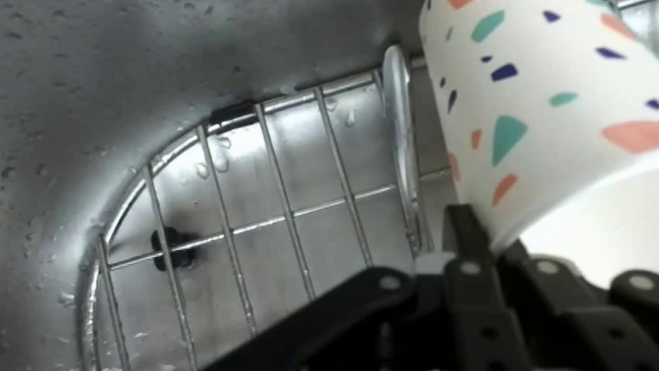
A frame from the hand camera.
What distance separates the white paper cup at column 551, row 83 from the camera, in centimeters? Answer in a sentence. In this image, the depth of the white paper cup at column 551, row 83 is roughly 14.9 centimeters.
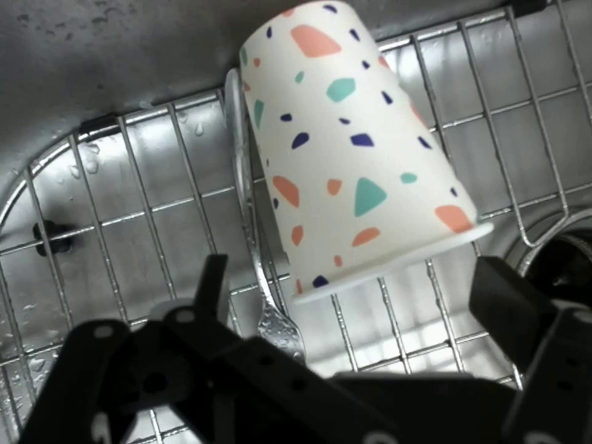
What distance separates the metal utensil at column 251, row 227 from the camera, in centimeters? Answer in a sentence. In this image, the depth of the metal utensil at column 251, row 227 is roughly 23.2 centimeters.
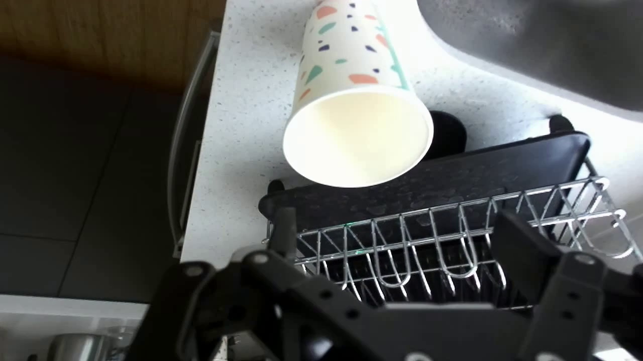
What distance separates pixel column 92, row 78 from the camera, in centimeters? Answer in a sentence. In this image, the depth of pixel column 92, row 78 is roughly 126.0 centimeters.
